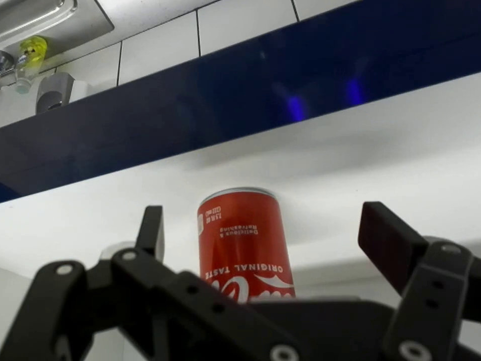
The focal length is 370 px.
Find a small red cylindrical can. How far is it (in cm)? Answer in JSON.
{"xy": [246, 269], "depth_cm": 20.8}
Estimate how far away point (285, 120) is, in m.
0.184
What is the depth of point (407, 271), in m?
0.125
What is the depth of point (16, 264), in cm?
35.2
